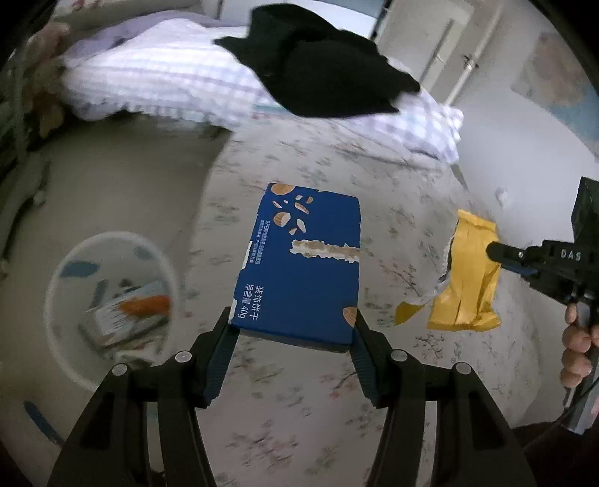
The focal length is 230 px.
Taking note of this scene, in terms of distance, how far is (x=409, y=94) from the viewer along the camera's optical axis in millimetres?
357

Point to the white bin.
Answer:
[112, 300]

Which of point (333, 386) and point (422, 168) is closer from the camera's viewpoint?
point (333, 386)

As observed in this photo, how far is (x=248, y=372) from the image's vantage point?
0.174 metres

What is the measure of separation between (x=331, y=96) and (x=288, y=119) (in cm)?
9.2

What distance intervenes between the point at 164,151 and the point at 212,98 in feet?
1.360

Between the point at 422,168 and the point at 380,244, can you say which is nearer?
the point at 380,244

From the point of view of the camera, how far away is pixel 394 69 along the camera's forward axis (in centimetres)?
30.0

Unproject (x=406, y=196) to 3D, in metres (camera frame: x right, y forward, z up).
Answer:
(0.193, 0.352, 0.096)

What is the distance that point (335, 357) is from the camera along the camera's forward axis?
0.644 ft

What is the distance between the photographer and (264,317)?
9.8 centimetres

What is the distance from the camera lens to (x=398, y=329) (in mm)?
227

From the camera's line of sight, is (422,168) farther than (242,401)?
Yes

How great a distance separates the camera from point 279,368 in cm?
18.1

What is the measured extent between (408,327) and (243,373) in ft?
0.603

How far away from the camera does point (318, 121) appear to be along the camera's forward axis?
0.360 meters

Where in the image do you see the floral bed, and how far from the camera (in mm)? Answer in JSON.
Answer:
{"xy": [374, 169], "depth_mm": 372}

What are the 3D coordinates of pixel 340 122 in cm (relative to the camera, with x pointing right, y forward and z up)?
(8.5, 35.8, 23.3)

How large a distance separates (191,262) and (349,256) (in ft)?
0.548
